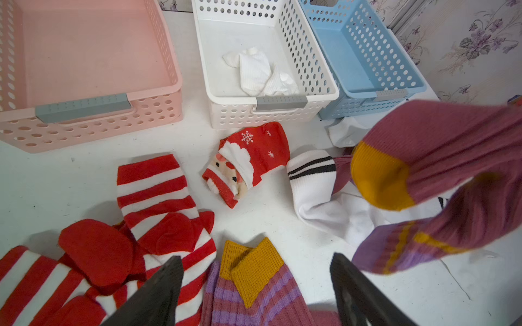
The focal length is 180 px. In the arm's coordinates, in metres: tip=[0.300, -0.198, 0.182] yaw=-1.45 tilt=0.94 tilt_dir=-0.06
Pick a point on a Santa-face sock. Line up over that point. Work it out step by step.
Santa-face sock: pixel (254, 151)
Going straight down, the gripper lands at: (230, 258)
Gap right in the picture ≈ 0.032 m
Gap up in the picture ≈ 0.147 m
Picture right, in the arm's axes = (cos(yaw), sin(yaw)) = (cos(-1.45), sin(-1.45)) = (0.121, -0.993)
Picture up, in the arm's axes = (-sin(yaw), cos(yaw)) = (0.993, 0.121)
Move = gap right × picture right + gap up × picture up = 0.032 × (0.121, -0.993) + 0.147 × (0.993, 0.121) = (0.150, -0.014) m
Target = tip + move = (0.300, -0.198) + (0.150, -0.014) = (0.450, -0.212) m
Length of the move = √(0.150² + (-0.014)²) = 0.151 m
Lined up to begin with (within 0.02 m)? 0.151 ≥ 0.02, so no
